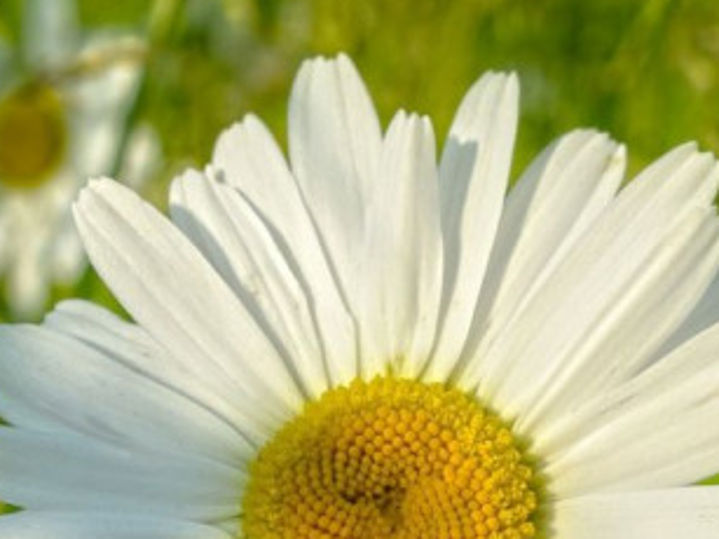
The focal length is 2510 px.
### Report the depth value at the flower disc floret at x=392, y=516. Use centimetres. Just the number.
14.5

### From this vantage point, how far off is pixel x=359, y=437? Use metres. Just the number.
0.146

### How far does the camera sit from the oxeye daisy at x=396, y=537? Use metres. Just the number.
0.144

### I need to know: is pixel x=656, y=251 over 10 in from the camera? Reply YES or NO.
NO

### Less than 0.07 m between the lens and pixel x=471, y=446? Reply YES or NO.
NO

